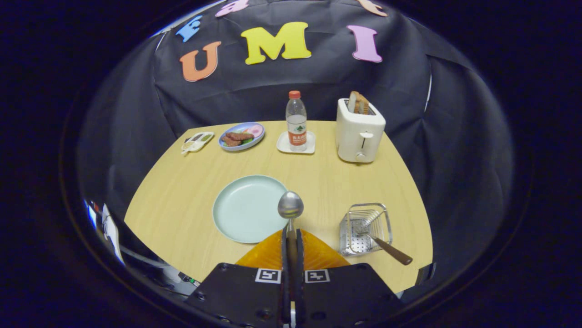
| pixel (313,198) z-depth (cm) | 36.5 |
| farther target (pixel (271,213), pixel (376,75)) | pixel (376,75) |
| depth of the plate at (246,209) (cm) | 34.6 |
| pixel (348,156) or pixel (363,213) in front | pixel (363,213) |
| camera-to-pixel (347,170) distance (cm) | 42.7 |
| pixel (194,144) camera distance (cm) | 58.7 |
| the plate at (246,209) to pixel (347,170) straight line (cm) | 31.6 |
